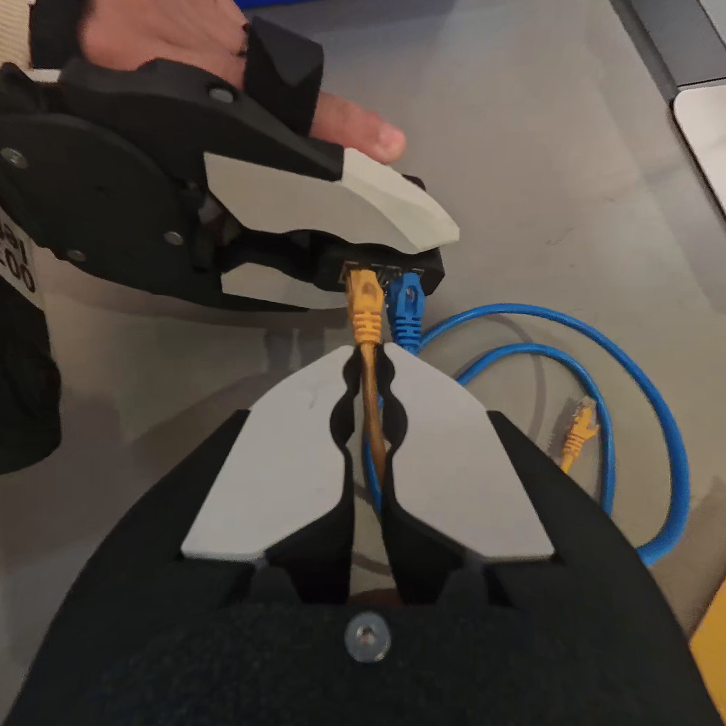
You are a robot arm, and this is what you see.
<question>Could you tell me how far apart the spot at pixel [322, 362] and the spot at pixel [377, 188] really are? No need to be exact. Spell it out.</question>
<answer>Six centimetres.</answer>
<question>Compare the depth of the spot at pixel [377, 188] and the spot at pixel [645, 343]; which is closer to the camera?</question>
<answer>The spot at pixel [377, 188].</answer>
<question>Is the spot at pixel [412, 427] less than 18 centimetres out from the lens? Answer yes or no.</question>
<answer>Yes.</answer>
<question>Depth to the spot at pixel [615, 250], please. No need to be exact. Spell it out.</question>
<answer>Twenty-eight centimetres.</answer>
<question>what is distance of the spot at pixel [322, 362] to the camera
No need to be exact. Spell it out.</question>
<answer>Eleven centimetres.</answer>
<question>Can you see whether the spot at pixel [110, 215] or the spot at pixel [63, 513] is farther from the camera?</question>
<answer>The spot at pixel [63, 513].</answer>
